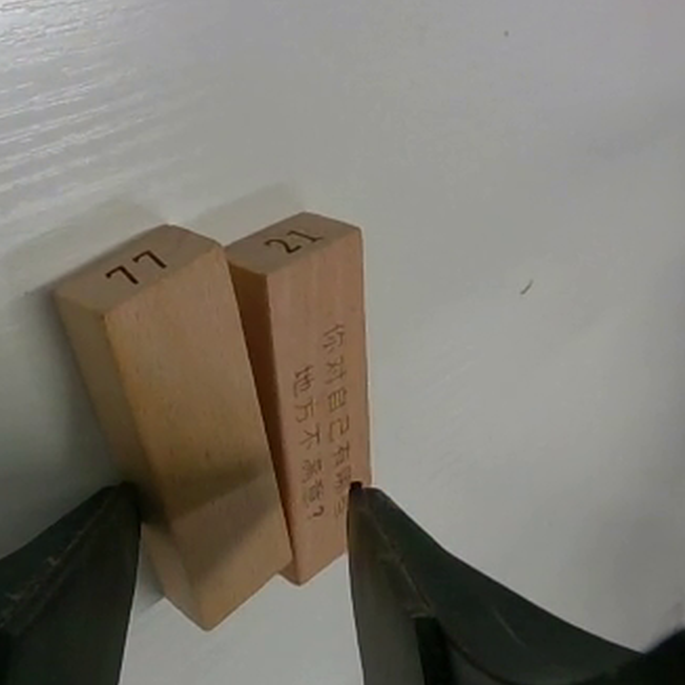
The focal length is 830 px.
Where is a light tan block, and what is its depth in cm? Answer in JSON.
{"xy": [150, 314], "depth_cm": 11.9}
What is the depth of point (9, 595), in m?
0.092
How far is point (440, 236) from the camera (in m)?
0.188
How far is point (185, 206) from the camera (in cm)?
13.5
